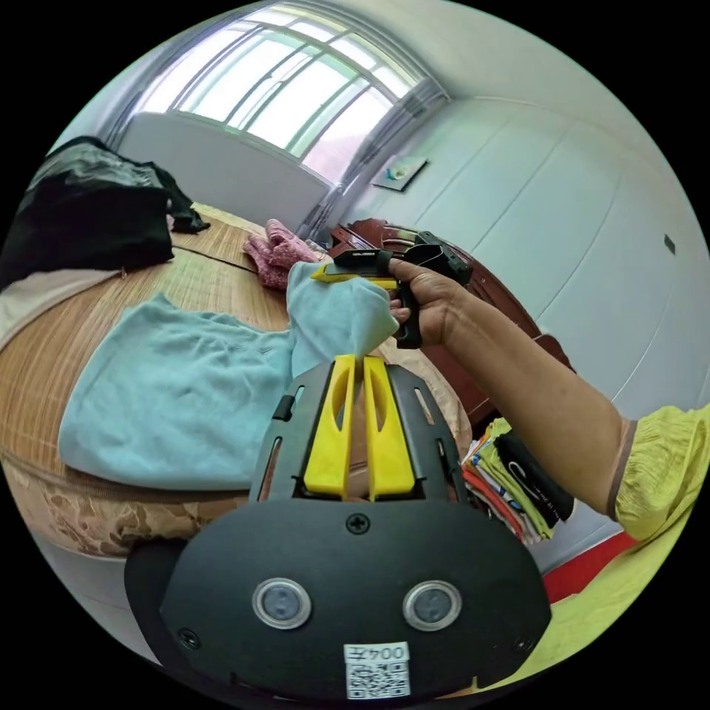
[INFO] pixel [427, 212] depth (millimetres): 1324
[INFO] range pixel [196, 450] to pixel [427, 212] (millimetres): 1844
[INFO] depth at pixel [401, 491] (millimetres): 60
